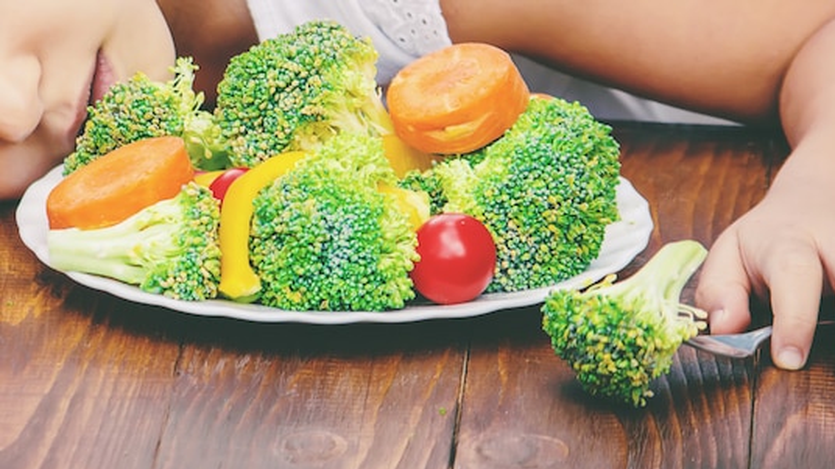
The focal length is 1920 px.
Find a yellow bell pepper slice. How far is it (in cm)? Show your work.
Location: (240, 226)
Opposite edges: (226, 296), (264, 161)
Apparent size = sqrt((264 - 226)^2 + (296 - 161)^2) = 140 px
Physical size ≈ 4.3 cm
Distance from the camera = focal length * physical size / apparent size = 1920 * 4.3 / 140 = 59.0 cm
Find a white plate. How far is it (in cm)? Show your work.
Location: (602, 265)
Opposite edges: (41, 260), (625, 265)
Apparent size = sqrt((625 - 41)^2 + (265 - 260)^2) = 584 px
Physical size ≈ 19.1 cm
Distance from the camera = focal length * physical size / apparent size = 1920 * 19.1 / 584 = 62.8 cm
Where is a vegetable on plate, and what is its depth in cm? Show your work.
Location: (151, 246)
Opposite edges: (50, 254), (215, 242)
Apparent size = sqrt((215 - 50)^2 + (254 - 242)^2) = 165 px
Physical size ≈ 5.1 cm
Distance from the camera = focal length * physical size / apparent size = 1920 * 5.1 / 165 = 59.3 cm
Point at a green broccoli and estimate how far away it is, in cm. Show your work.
Location: (538, 192)
Opposite edges: (488, 290), (586, 109)
Apparent size = sqrt((586 - 488)^2 + (290 - 109)^2) = 206 px
Physical size ≈ 6.5 cm
Distance from the camera = focal length * physical size / apparent size = 1920 * 6.5 / 206 = 60.6 cm
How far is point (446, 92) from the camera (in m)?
0.61
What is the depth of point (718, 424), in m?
0.56
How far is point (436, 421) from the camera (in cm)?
55.7
